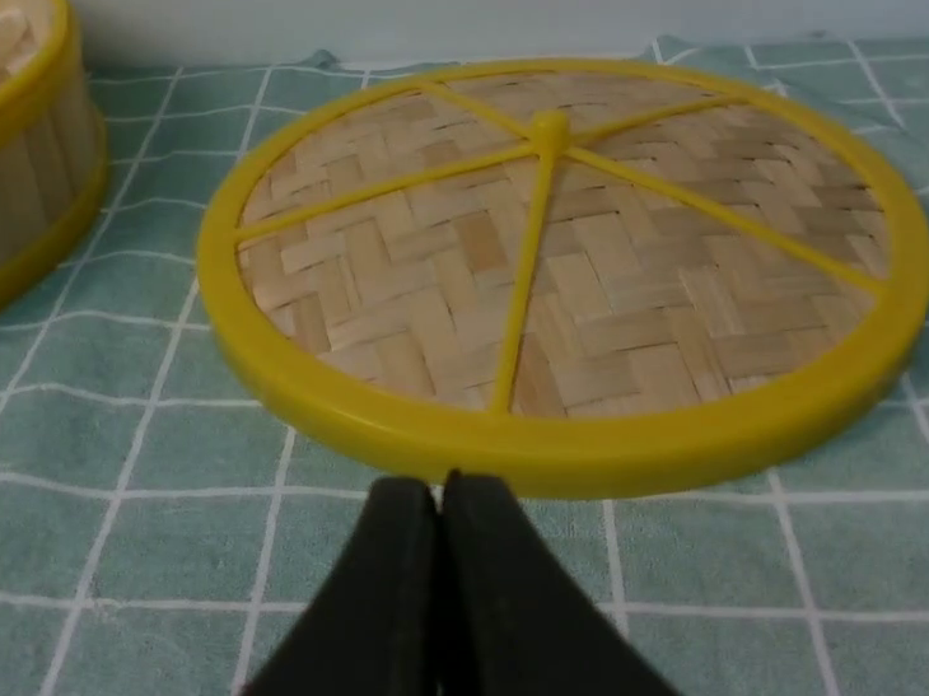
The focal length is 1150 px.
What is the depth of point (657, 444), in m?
0.321
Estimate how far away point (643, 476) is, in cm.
32.2
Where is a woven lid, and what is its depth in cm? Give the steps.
Location: (554, 241)
Edge pixels: (230, 241), (890, 241)
Size in pixels = 890 − 230 = 660 px
Physical size ≈ 22.6 cm
Distance = focal length × physical size / size in pixels = 1150 × 22.6 / 660 = 39.4 cm
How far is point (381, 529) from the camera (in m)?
0.101
